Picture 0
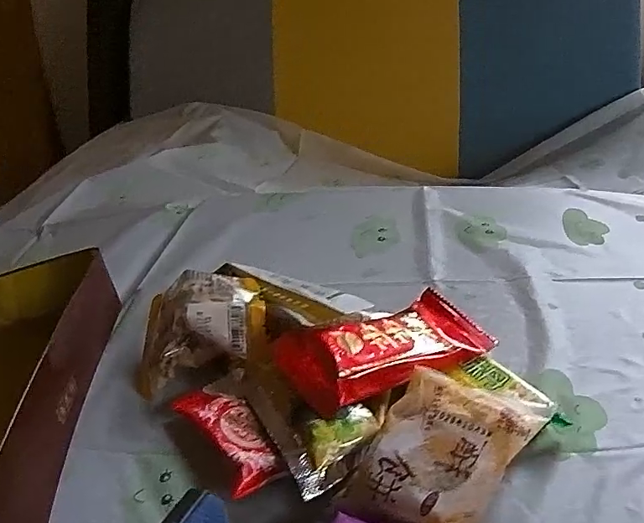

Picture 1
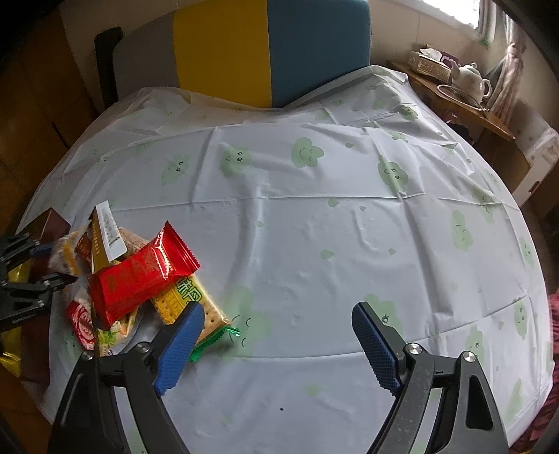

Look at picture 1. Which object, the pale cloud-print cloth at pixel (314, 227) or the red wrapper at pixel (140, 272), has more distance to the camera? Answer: the pale cloud-print cloth
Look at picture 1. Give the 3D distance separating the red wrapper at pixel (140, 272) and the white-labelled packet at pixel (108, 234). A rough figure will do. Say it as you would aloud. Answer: seventy-two millimetres
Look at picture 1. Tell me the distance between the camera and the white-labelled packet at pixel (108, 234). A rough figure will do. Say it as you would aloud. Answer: one hundred eighty-one millimetres
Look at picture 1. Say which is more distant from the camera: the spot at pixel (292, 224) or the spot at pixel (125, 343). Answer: the spot at pixel (292, 224)
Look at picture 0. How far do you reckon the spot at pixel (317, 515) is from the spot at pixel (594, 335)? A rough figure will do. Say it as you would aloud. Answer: two hundred sixteen millimetres
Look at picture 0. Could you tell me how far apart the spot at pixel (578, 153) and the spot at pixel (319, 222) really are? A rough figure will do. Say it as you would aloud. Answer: six hundred twenty-eight millimetres
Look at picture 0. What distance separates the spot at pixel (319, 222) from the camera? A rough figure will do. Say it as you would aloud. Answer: four hundred eighty-one millimetres
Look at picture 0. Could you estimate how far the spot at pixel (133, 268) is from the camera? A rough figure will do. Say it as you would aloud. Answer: four hundred fifty-nine millimetres
